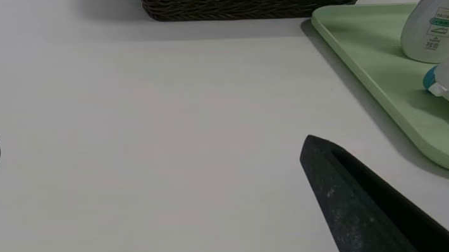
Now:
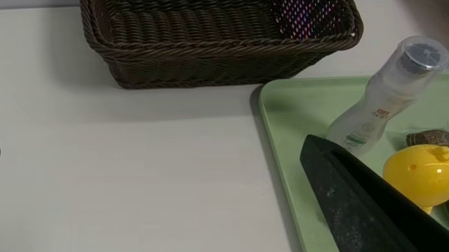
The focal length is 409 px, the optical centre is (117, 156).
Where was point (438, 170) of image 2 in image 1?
out of view
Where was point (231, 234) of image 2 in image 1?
[299, 120]
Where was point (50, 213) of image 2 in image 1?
[67, 104]
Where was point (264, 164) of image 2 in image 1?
[330, 68]
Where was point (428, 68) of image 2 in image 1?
out of view
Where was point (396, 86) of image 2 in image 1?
out of view
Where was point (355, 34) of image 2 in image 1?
out of view
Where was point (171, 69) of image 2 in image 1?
out of view
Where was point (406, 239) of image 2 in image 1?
on the gripper
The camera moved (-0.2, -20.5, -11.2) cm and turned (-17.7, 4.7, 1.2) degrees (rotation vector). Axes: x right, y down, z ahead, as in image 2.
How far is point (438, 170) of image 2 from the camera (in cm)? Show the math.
In image 1: out of view, so can't triangulate
Depth by eye ≈ 31.9 cm
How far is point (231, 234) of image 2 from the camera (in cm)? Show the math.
In image 1: (299, 120)
Lens distortion: small
With the camera's turn undone = (299, 120) rotated by (17.7, -4.7, -1.2) degrees = (270, -16)
Shift in y = -16 - 234 = -250 px
Pixels from centre = -16 - 156 = -172 px
Depth = (focal length × move down - pixels from centre × move ahead) / shift = (409 × (-20.5) - (-172) × (-11.2)) / (-250) = (-8384.5 - 1926.4) / (-250) = -10310.9 / (-250) = 41.2 cm
